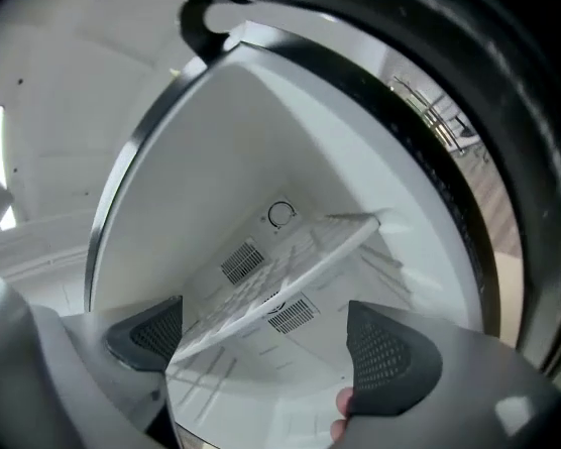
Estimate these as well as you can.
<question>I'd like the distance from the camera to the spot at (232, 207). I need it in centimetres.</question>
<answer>Around 21.4 cm.</answer>
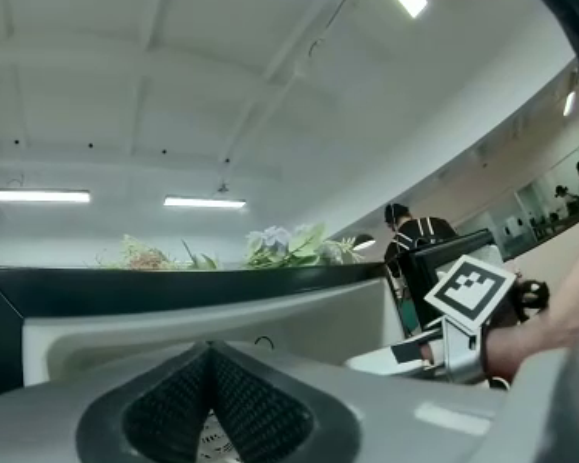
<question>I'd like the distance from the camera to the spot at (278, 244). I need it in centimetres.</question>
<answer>Around 37.0 cm.</answer>
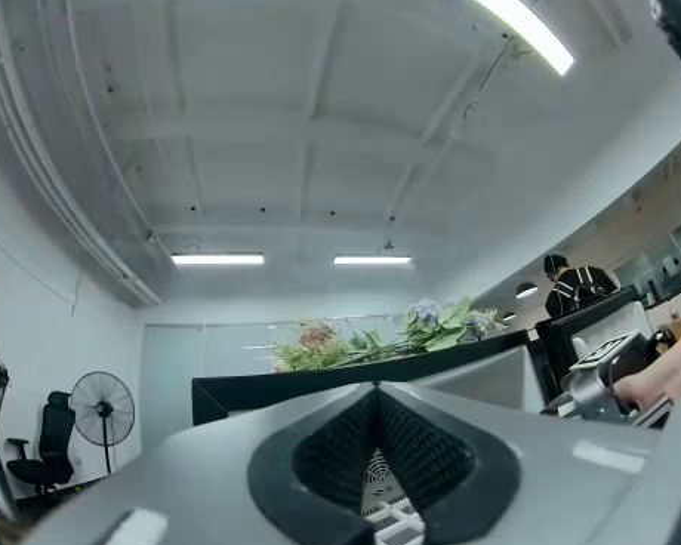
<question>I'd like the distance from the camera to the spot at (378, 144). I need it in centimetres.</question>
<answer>Around 280.1 cm.</answer>
